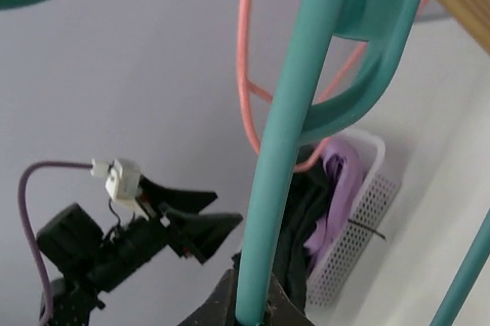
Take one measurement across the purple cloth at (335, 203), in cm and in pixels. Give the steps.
True size: about 17.6 cm
Endpoints: (327, 249), (347, 142)
Apparent size = sqrt((347 - 327)^2 + (249 - 142)^2) = 109 px
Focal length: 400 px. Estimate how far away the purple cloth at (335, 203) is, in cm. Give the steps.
Distance from the camera = focal length * true size / apparent size = 400 * 17.6 / 109 = 64.6 cm
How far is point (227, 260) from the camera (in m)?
0.950
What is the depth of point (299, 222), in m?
0.618
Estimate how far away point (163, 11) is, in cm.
73.8
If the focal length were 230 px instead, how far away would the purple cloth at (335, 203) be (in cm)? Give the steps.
Distance from the camera = focal length * true size / apparent size = 230 * 17.6 / 109 = 37.1 cm
